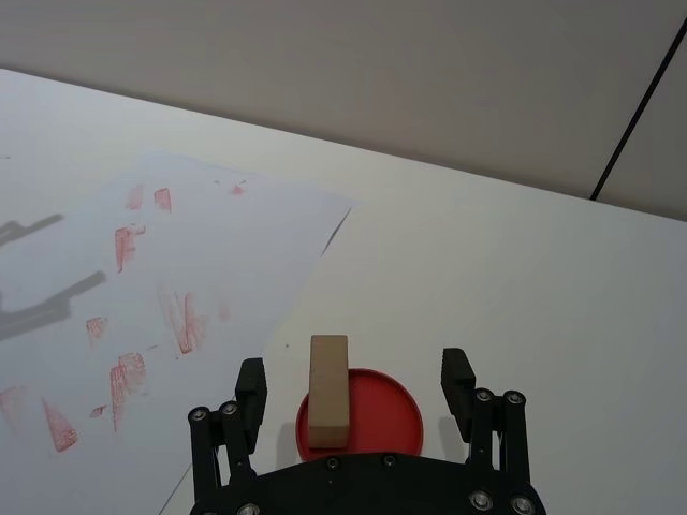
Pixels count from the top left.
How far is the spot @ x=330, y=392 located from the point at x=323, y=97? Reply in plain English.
It's about 0.28 meters.
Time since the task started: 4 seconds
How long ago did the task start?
The task started 4 seconds ago.
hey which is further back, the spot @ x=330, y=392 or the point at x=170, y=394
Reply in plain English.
The point at x=170, y=394 sits farther back.
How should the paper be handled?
Gently, without creasing or tearing it.
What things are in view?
A tan block, a round red object, a marked sheet of paper and a black gripper are on or above a white table.
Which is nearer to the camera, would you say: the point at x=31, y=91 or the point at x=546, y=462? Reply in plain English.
The point at x=546, y=462 is nearer the lens.
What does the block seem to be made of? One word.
Wood
